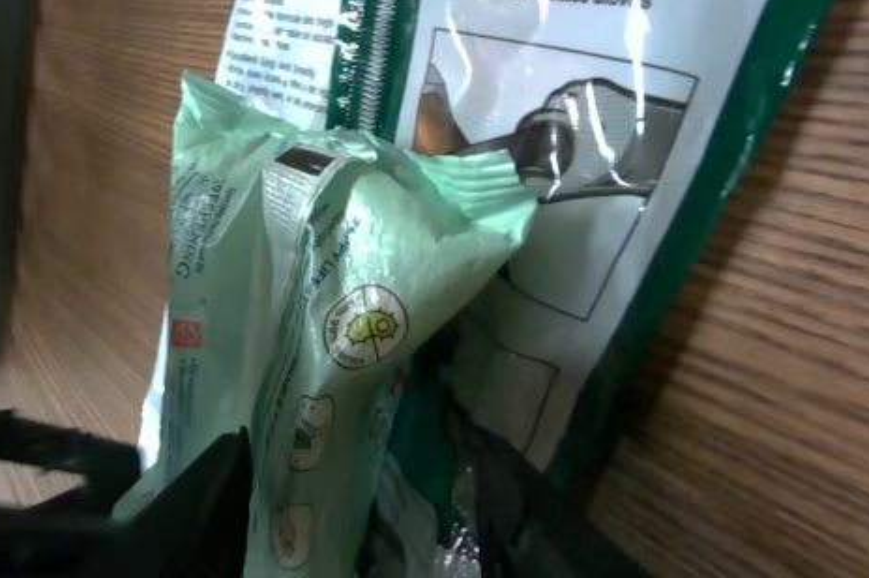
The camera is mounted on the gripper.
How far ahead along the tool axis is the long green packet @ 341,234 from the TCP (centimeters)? 0.8
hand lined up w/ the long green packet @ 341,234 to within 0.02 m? no
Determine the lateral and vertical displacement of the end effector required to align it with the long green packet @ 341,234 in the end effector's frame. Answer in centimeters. left: 0.3, then up: 3.5
